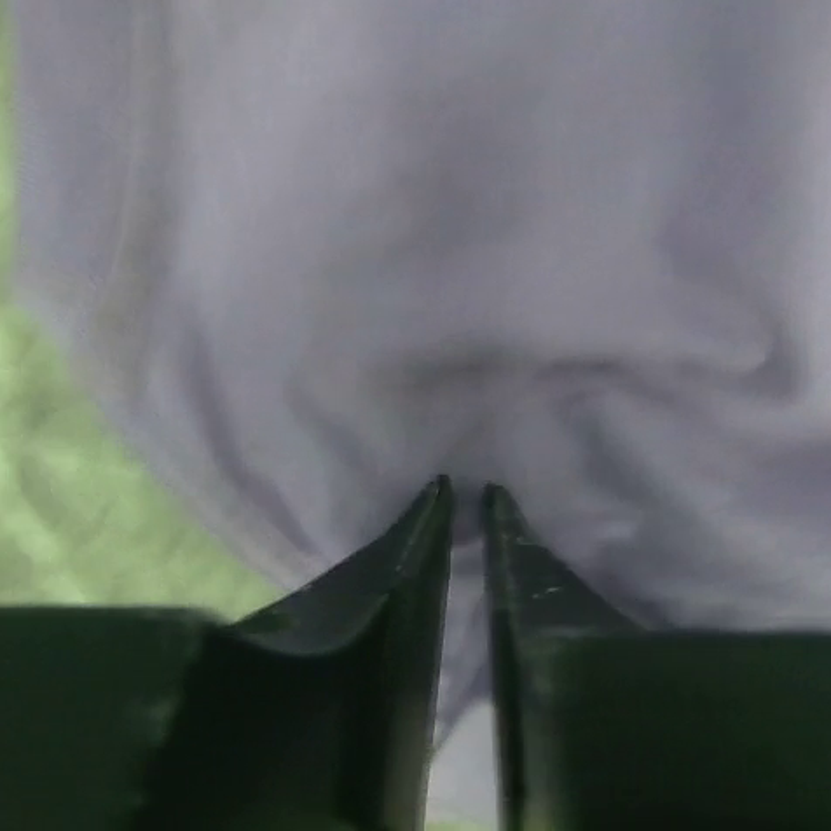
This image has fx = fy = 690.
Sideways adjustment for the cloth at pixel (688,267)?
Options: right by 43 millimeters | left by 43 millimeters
right by 43 millimeters
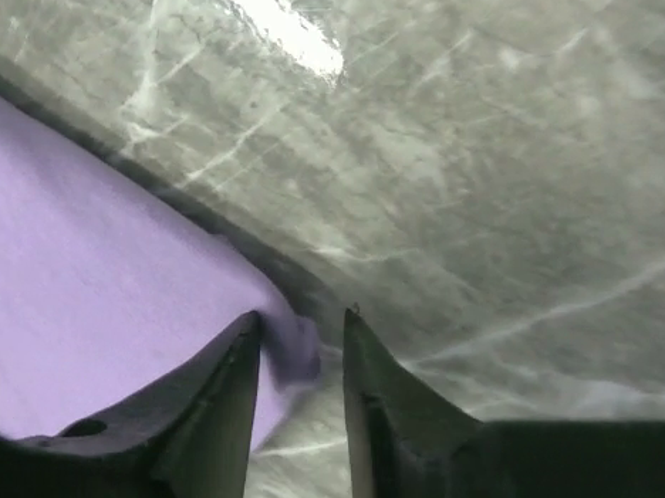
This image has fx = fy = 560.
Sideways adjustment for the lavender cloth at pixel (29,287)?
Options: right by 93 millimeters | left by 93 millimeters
left by 93 millimeters
